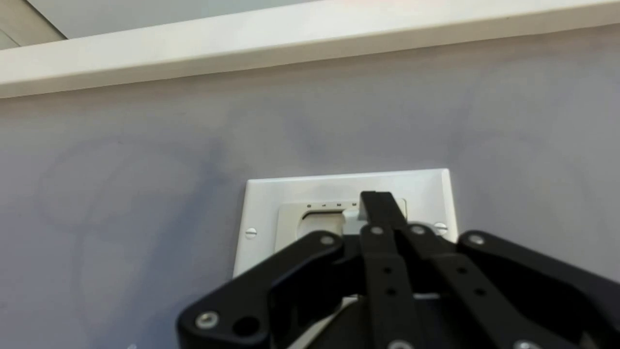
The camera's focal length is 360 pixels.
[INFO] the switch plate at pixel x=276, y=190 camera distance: 7.9 inches
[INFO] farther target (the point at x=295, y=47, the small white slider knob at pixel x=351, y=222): The point at x=295, y=47
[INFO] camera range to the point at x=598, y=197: 6.7 inches
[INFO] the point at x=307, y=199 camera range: 7.7 inches
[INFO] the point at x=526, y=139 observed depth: 7.5 inches
